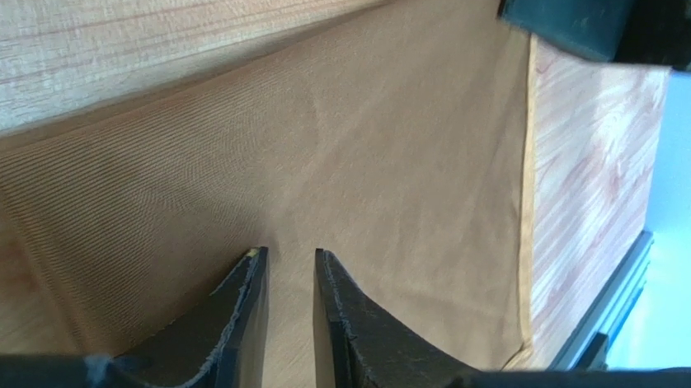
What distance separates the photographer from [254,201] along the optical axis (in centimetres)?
14.6

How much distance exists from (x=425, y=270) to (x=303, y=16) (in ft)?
0.426

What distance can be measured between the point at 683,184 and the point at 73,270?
0.714 metres

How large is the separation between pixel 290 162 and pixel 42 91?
7.2cm

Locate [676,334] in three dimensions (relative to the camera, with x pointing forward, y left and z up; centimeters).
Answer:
(74.4, -43.2, -18.5)

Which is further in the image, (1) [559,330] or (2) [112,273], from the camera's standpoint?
(1) [559,330]

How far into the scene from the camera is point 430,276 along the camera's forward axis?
0.797ft

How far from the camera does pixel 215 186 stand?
13.4 centimetres

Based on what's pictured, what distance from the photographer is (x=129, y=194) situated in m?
0.115

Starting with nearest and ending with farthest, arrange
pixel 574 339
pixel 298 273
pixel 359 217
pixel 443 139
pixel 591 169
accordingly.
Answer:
pixel 298 273, pixel 359 217, pixel 443 139, pixel 591 169, pixel 574 339

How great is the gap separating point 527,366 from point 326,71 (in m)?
0.317

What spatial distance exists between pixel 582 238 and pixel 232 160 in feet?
1.233

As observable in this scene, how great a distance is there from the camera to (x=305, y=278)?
6.78 inches

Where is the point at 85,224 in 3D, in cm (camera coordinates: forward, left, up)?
(10.8, 5.5, -0.6)

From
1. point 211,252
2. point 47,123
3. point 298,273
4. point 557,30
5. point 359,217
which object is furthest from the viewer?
point 557,30

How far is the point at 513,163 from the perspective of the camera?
0.951ft

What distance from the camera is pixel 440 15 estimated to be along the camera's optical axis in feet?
0.668

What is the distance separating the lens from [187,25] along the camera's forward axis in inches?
4.72

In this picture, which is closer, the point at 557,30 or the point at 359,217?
the point at 359,217

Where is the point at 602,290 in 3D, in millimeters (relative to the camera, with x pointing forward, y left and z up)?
(579, -263, -100)

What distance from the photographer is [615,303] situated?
595 millimetres

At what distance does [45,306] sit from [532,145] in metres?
0.261

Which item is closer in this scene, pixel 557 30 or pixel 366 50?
pixel 366 50
